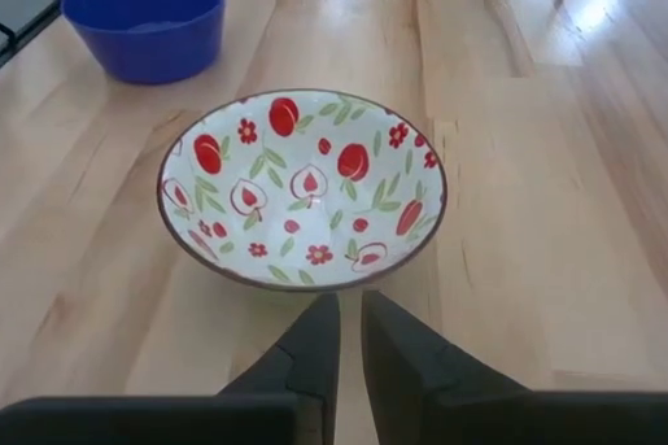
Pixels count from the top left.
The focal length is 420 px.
**Question:** Should you shift left or right to be lined up with the patterned bowl at [301, 188]?
**Answer:** left

**Question:** Tell me whether the jaws would still fall short of the patterned bowl at [301, 188] once pushed 7 centimeters along their axis.
**Answer:** yes

